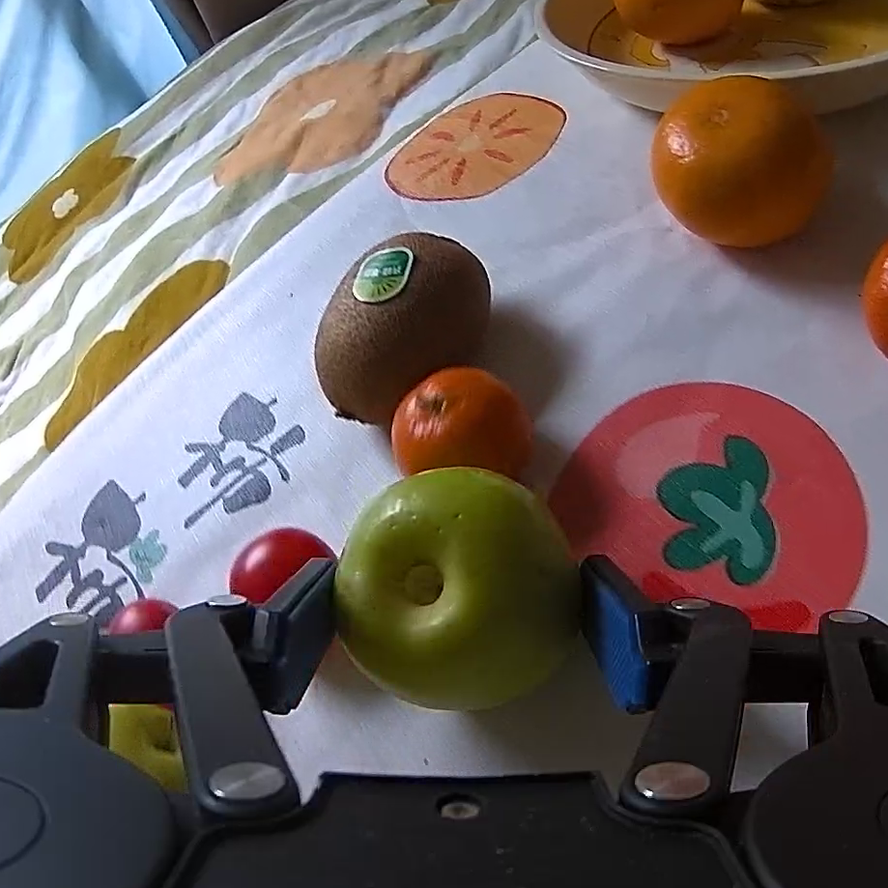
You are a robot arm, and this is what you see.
If the camera may only move in a straight line, which of the green apple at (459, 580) or the kiwi is the longer trip to bump? Answer: the kiwi
If the wrist rolled 180 degrees so the camera is upside down, would the red cherry tomato at (271, 558) show up to the left or right of the kiwi? Answer: right
From the camera's viewpoint, on which side of the kiwi is the red cherry tomato at (271, 558) located: left or right? Answer: left
If the photo is revealed on screen with an upward wipe, which of the red cherry tomato at (271, 558) or the kiwi shows up first? Answer: the red cherry tomato
Would the green apple need a longer hook than the kiwi to pull it in to the camera? Answer: no
